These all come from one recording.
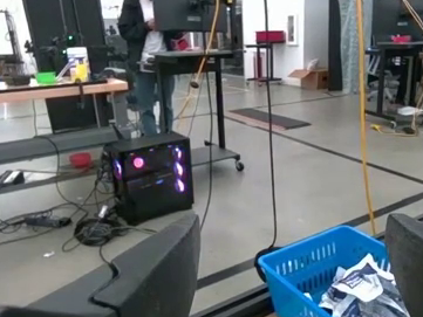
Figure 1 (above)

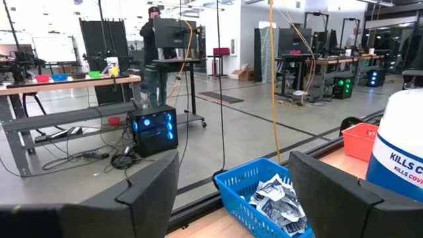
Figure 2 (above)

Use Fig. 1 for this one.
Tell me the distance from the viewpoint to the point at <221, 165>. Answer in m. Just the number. 2.6
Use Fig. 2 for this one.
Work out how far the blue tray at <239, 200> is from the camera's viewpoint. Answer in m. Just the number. 0.3
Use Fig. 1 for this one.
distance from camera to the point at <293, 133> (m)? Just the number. 3.2
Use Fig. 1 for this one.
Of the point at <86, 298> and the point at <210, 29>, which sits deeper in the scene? point at <210, 29>
